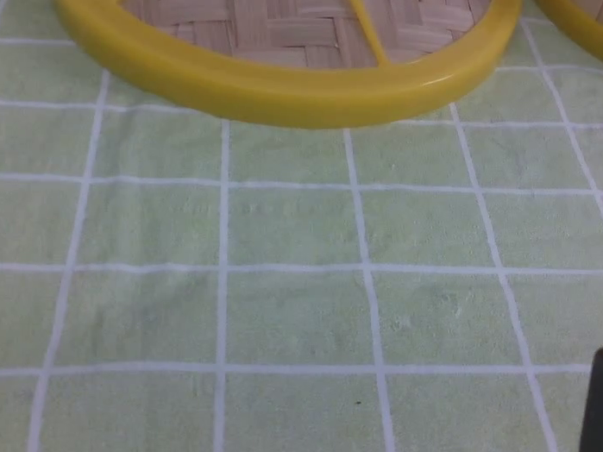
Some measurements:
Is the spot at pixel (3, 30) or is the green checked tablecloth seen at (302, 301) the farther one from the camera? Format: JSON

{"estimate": "spot at pixel (3, 30)"}

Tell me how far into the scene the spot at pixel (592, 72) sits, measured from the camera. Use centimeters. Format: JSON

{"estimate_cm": 35.2}

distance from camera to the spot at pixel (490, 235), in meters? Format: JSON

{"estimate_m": 0.277}

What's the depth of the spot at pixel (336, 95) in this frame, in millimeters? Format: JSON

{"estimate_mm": 298}

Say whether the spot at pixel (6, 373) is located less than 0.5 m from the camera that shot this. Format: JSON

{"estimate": true}

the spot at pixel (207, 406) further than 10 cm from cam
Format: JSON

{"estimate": true}

